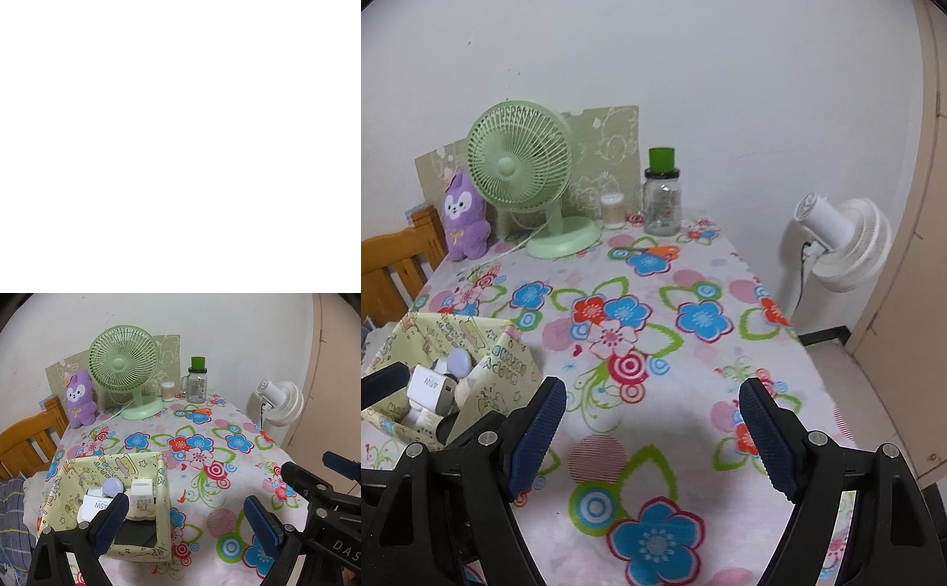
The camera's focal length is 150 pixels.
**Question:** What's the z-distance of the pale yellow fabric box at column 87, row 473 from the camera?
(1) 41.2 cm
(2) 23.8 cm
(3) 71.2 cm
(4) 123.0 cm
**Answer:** 2

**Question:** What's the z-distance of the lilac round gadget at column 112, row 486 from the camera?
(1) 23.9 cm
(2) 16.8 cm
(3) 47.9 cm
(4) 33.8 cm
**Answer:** 1

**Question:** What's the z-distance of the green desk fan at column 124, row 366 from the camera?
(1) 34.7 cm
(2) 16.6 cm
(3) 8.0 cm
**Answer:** 1

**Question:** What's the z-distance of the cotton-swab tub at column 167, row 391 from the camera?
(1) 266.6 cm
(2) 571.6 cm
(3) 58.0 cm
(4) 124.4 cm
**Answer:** 3

